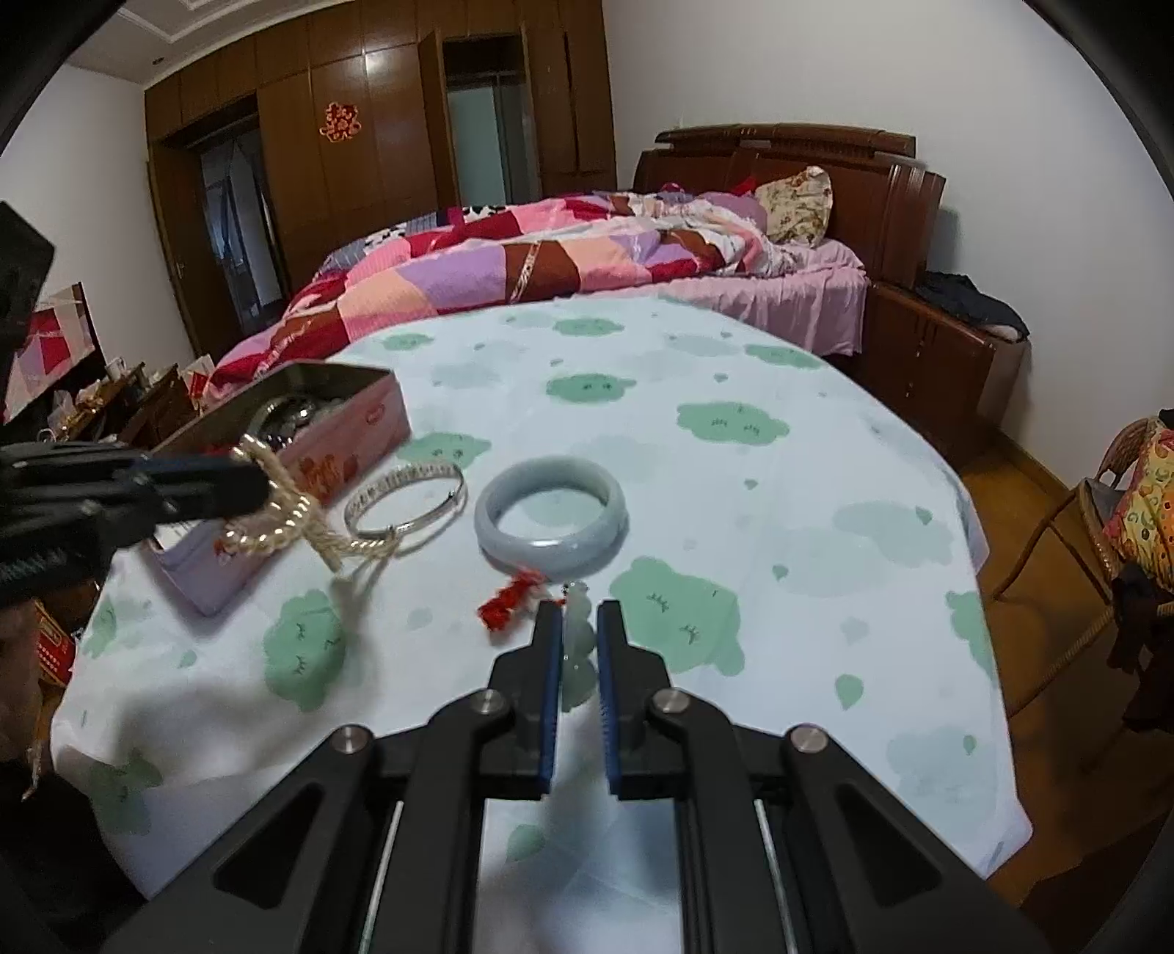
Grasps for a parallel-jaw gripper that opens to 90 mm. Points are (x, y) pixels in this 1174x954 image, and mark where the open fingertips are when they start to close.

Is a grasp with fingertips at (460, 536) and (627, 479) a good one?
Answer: Yes

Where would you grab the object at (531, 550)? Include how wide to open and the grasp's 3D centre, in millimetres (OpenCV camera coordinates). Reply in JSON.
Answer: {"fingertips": [[460, 525], [638, 491]], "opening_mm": 90, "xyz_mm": [-12, 3, 221]}

